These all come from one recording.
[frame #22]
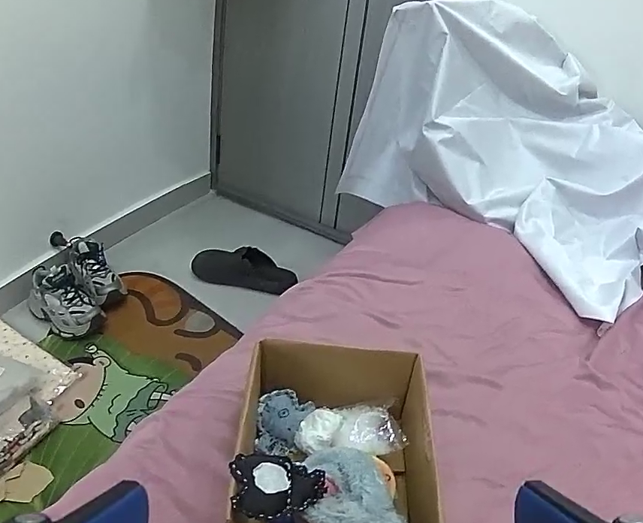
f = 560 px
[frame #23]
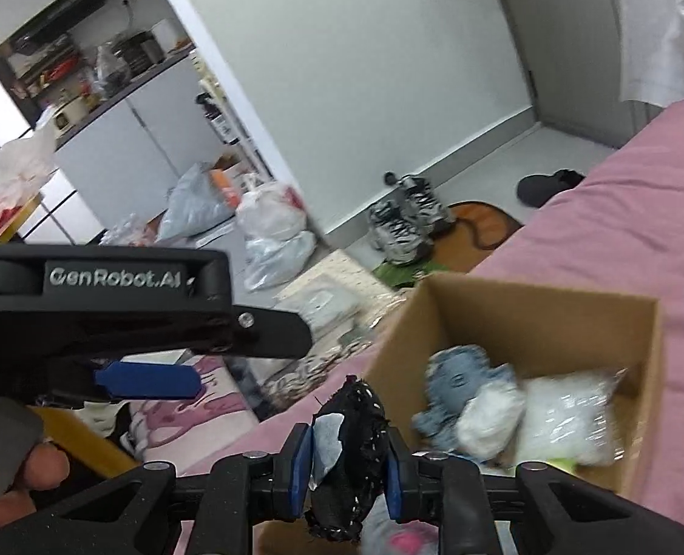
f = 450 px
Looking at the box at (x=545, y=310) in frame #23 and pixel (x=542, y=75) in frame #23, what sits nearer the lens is the box at (x=545, y=310) in frame #23.
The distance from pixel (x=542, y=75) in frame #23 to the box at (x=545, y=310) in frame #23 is 56.7 inches.
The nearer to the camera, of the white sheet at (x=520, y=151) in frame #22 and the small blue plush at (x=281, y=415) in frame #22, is the small blue plush.
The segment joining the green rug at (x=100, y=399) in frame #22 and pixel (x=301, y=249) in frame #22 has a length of 30.8 inches.
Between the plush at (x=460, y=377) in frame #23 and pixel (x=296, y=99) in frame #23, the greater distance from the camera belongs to pixel (x=296, y=99) in frame #23.
